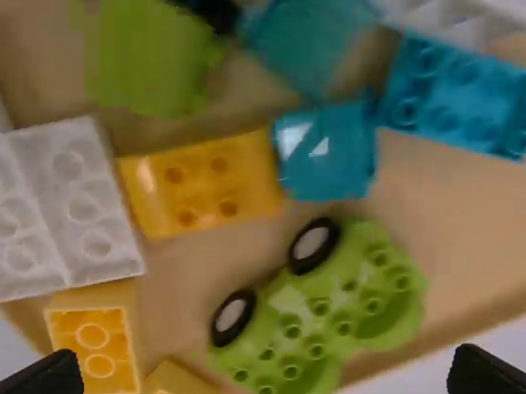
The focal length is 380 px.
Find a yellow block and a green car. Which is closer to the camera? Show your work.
Yellow block: at (212, 184), depth: about 14.2 cm
Green car: at (349, 292), depth: about 16.4 cm
Compare the depths: 14.2 < 16.4
Closer: yellow block
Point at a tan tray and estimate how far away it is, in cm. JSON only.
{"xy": [474, 217], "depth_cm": 18.5}
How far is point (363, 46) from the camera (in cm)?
14.2
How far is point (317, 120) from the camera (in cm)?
13.0
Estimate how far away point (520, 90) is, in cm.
13.6
